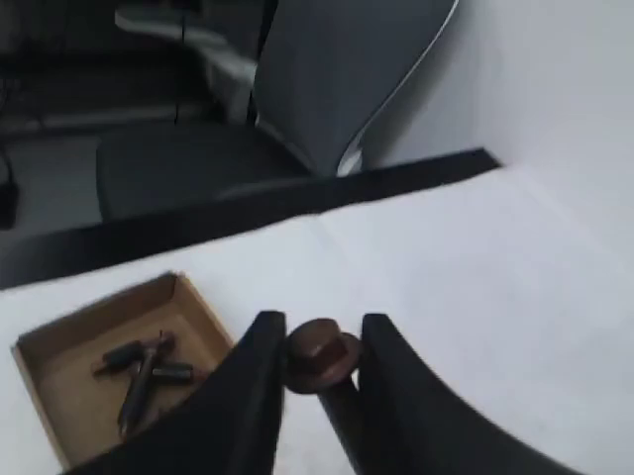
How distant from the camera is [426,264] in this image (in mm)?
633

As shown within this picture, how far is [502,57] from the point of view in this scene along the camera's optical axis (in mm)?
810

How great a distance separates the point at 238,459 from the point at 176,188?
1056mm

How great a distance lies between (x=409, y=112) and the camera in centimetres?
102.1

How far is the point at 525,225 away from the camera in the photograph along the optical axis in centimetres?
73.8

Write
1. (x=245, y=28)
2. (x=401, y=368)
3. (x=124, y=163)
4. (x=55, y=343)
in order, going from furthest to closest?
1. (x=245, y=28)
2. (x=124, y=163)
3. (x=55, y=343)
4. (x=401, y=368)

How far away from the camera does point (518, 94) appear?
80.5 cm

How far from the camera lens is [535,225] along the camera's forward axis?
0.74m

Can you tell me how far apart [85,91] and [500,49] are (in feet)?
5.50

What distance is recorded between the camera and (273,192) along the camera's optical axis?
67.4cm

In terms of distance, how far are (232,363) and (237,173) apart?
1.08 m

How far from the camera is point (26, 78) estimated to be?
1919 mm

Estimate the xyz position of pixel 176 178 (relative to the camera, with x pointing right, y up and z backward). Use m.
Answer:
(-0.315, 0.084, -1.094)

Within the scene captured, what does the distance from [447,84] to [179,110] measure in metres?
1.35

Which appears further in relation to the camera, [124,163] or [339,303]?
[124,163]

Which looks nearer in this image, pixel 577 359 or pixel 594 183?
pixel 577 359

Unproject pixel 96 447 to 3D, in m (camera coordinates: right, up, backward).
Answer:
(-0.179, -0.188, -0.399)
